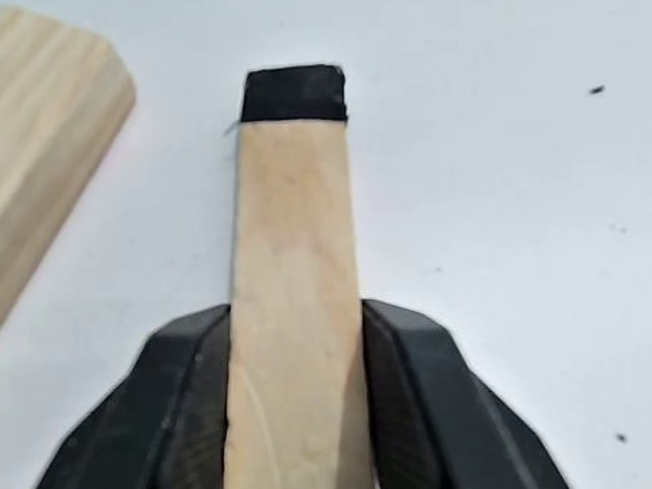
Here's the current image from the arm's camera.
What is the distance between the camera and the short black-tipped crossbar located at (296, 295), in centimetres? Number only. 9.4
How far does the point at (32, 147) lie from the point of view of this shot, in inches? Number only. 3.8
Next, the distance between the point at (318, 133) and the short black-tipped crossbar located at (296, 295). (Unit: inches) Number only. 1.8
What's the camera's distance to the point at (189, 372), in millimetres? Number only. 65
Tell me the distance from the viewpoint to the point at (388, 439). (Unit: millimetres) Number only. 72
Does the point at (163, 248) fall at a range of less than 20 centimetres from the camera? yes
